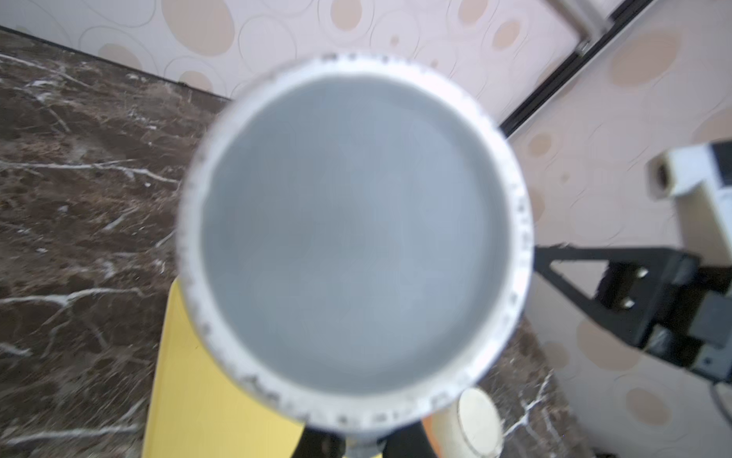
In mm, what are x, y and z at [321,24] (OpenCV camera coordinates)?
(-82, -355, 488)

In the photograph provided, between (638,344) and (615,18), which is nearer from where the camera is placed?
(638,344)

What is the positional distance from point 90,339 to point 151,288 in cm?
6.3

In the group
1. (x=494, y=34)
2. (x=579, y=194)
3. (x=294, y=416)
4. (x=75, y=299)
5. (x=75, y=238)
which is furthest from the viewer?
(x=579, y=194)

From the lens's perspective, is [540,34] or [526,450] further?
[540,34]

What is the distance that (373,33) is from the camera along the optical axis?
0.521 metres

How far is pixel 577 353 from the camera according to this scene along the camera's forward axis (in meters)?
0.603

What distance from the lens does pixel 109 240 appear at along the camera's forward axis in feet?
0.969

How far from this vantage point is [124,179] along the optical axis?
0.338m

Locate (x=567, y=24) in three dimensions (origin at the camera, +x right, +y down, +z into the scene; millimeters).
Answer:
(442, -421, 590)

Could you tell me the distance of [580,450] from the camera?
1.579 ft

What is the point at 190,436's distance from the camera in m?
0.244

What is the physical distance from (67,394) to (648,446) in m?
0.878

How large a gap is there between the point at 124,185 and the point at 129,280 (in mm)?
127

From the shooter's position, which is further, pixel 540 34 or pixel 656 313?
pixel 540 34

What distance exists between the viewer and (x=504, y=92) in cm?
69.6

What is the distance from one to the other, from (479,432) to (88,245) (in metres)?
0.475

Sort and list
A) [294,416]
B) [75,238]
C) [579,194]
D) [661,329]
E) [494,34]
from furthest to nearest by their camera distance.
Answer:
[579,194], [494,34], [75,238], [661,329], [294,416]

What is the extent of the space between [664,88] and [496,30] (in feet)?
1.108

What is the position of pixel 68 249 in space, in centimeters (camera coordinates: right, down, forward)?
(-31.9, 2.1, 27.3)

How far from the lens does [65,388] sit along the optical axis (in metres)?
0.224

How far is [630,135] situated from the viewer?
56.4 cm

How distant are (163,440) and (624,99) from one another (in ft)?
3.040
